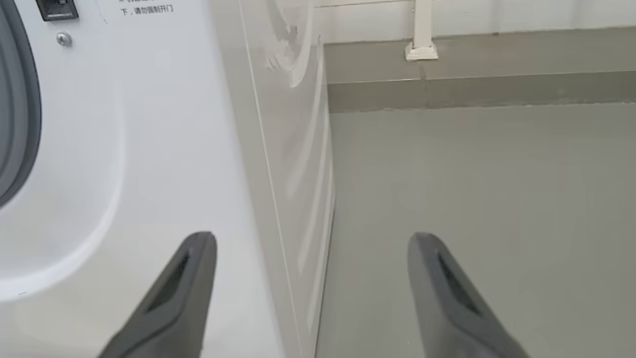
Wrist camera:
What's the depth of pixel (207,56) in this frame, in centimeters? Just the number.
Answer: 26.4
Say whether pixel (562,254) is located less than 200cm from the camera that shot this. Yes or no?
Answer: yes
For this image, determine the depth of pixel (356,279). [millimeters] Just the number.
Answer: 706
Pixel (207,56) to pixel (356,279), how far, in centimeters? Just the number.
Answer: 50.4
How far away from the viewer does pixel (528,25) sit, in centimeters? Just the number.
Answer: 118.7
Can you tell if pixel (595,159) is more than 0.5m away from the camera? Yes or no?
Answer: yes
